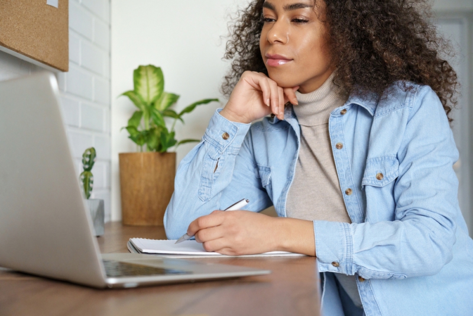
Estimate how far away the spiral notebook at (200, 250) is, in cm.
79.4
